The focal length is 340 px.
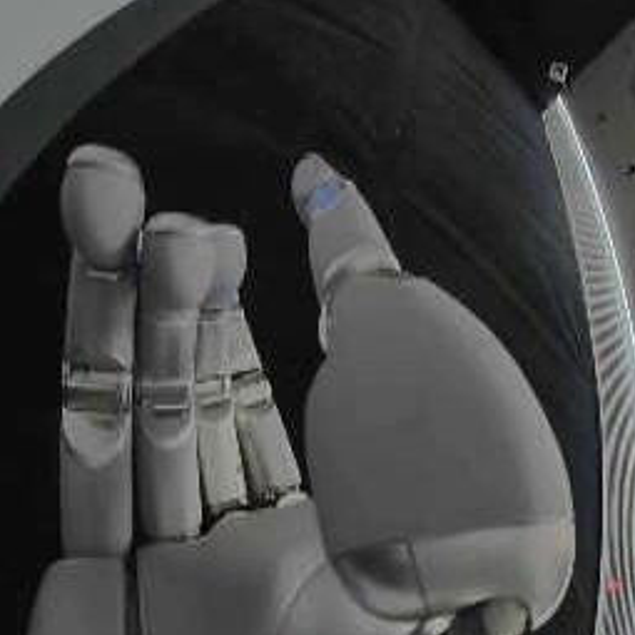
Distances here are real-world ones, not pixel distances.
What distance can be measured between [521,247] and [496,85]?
1.116m

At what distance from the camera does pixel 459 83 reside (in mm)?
1551

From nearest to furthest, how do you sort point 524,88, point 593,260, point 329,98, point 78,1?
point 78,1
point 329,98
point 593,260
point 524,88

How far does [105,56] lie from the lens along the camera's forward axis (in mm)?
223

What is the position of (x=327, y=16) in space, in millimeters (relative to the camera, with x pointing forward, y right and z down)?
(1167, 47, -990)

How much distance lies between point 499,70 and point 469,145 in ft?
3.930

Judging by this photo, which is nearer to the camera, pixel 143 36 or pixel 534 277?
pixel 143 36

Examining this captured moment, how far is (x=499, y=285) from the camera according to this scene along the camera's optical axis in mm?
1196

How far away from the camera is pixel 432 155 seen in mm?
1205

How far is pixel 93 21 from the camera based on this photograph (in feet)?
0.585

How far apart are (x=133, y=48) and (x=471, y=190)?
1.330m

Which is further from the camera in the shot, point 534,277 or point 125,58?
point 534,277

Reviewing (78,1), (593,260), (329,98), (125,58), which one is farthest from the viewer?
(593,260)

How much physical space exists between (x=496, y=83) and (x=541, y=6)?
0.703m

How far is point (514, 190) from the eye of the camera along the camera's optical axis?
1491mm

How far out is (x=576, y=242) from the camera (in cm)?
170.2

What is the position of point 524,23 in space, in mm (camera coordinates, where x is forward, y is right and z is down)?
(1877, 1573, -1757)

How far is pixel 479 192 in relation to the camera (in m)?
1.307

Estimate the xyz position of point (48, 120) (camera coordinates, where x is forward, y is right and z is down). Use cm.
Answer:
(19.6, -21.2, -12.4)

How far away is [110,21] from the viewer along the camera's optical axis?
0.661ft

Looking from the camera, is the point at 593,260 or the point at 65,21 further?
the point at 593,260

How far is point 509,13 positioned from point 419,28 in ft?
3.578

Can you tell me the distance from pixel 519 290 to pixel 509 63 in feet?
6.301
